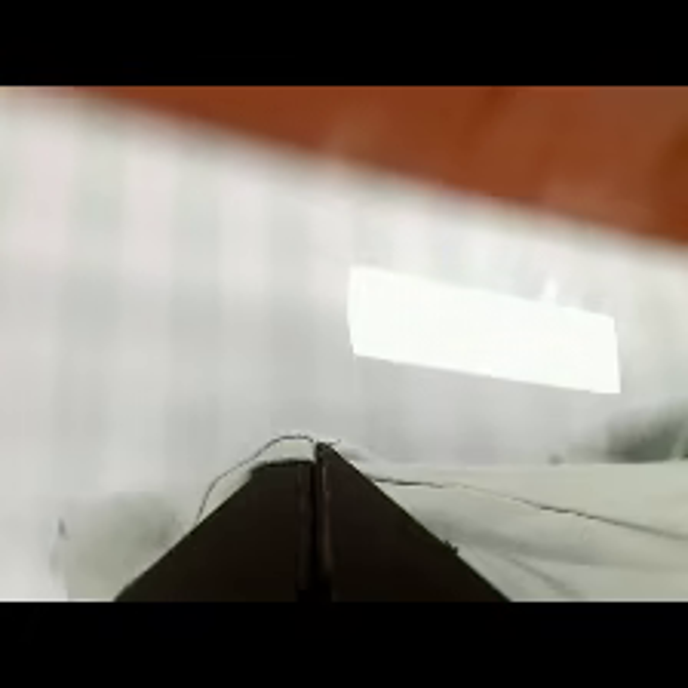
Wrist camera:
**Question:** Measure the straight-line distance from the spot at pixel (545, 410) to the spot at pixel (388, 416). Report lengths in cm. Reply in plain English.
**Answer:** The spot at pixel (388, 416) lies at a distance from the spot at pixel (545, 410) of about 14.0 cm.

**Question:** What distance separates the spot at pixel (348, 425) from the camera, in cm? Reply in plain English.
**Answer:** Relative to the camera, the spot at pixel (348, 425) sits at a depth of 52.8 cm.

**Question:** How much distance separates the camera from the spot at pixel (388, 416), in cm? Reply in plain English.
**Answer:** The distance between the lens and the spot at pixel (388, 416) is 54.3 cm.

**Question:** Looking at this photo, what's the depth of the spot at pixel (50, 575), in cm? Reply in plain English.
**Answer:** The camera sees the spot at pixel (50, 575) at a depth of 41.4 cm.

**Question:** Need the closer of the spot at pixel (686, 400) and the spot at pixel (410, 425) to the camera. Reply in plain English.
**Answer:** In the depth comparison of the spot at pixel (686, 400) and the spot at pixel (410, 425), the closer one is the spot at pixel (410, 425).

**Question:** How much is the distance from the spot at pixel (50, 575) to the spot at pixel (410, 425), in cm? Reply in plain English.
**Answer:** In the real scene, the spot at pixel (50, 575) and the spot at pixel (410, 425) are separated by 26.4 cm, point to point.

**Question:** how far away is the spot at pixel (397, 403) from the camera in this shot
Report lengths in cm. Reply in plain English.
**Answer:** The distance between the lens and the spot at pixel (397, 403) is 55.1 cm.

